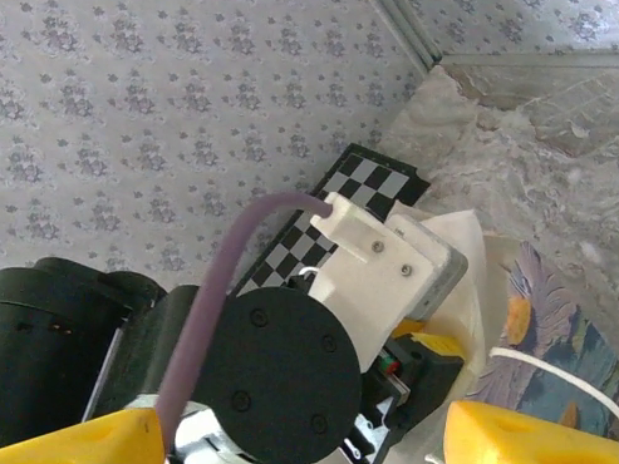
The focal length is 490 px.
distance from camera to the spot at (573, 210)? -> 57.5 cm
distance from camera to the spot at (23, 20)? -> 61.8 cm
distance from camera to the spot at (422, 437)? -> 26.8 cm
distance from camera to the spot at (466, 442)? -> 8.3 cm
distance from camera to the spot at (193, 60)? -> 74.2 cm
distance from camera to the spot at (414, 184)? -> 73.5 cm
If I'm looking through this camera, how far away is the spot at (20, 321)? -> 18.2 cm
